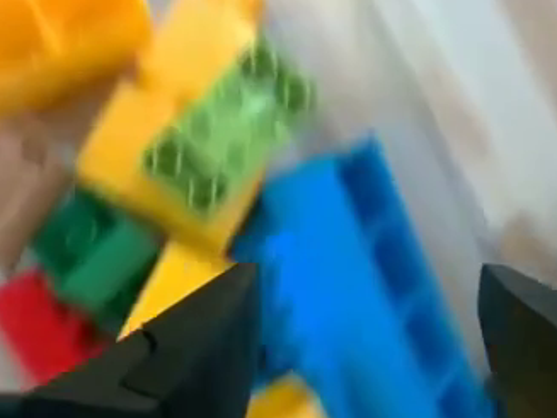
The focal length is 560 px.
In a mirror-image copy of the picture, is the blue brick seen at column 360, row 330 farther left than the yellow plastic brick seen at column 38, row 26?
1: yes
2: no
1
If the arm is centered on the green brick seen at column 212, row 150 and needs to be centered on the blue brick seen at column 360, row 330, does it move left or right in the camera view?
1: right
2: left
1
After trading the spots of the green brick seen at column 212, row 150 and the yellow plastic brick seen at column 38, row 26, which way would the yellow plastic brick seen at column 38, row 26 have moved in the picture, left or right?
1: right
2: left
1
